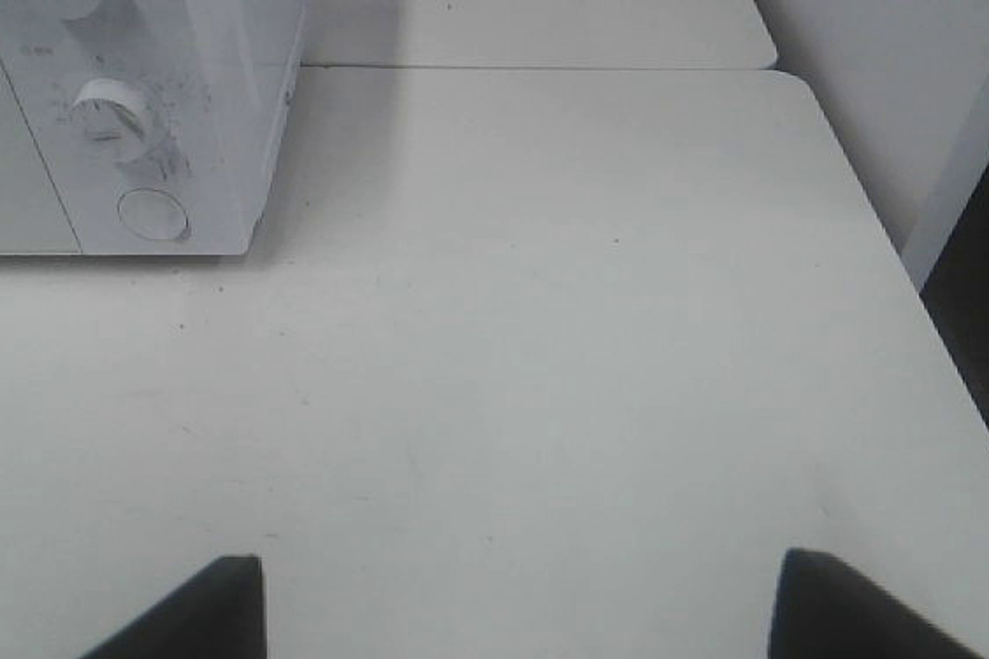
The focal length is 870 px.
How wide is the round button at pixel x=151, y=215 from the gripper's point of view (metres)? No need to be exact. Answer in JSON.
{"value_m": 0.04}
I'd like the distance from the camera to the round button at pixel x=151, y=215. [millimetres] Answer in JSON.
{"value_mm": 486}
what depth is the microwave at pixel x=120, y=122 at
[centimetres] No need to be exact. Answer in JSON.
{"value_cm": 43}
